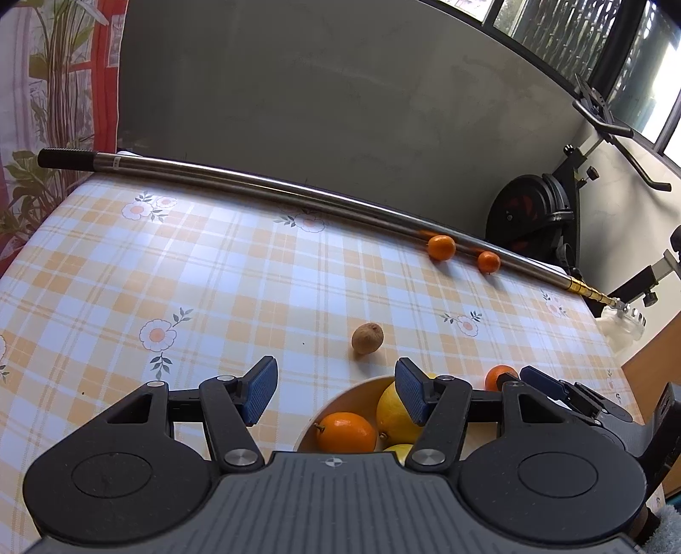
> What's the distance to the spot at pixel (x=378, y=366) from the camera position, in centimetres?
About 26.7 centimetres.
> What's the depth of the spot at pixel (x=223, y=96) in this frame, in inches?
It's roughly 42.5 inches from the lens.
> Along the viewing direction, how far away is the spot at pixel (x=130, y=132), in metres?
The spot at pixel (x=130, y=132) sits about 1.119 metres away.
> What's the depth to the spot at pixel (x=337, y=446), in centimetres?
About 17.6 centimetres.
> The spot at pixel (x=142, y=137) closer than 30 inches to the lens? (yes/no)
No.
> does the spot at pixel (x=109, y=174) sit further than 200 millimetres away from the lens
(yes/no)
Yes.
